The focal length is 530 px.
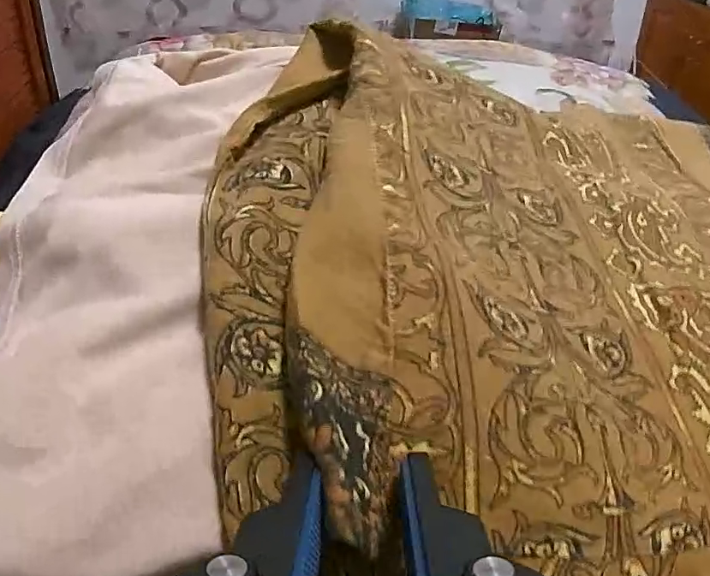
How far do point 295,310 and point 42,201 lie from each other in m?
0.118

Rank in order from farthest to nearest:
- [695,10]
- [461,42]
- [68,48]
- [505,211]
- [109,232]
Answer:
[68,48]
[695,10]
[461,42]
[505,211]
[109,232]

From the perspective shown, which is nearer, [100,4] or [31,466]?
[31,466]

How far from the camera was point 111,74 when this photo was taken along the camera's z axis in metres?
0.227

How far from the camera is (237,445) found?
12.1 cm

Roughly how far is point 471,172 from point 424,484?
14.3cm

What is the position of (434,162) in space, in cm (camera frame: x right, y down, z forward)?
(3.0, -4.9, 19.8)

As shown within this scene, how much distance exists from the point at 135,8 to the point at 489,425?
2.048 m

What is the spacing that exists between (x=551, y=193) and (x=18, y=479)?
0.759 feet

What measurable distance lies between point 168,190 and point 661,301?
0.637 ft

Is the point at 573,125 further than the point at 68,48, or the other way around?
the point at 68,48

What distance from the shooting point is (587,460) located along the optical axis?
129 mm

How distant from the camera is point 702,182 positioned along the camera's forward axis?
0.844 feet

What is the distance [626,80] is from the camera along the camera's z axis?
48.15 inches

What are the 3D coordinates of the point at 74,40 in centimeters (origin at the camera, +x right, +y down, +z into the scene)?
(-107.6, -98.2, 168.1)

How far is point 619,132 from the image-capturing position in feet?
0.948

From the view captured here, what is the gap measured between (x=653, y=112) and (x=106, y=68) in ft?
4.014

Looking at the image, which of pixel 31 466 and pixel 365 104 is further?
pixel 365 104

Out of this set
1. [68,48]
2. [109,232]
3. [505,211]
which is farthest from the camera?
[68,48]

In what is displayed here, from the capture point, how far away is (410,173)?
189 mm

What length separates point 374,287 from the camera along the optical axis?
0.150 metres

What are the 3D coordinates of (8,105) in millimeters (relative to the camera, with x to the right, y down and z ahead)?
(-653, -363, 808)

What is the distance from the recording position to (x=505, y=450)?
12.6 cm
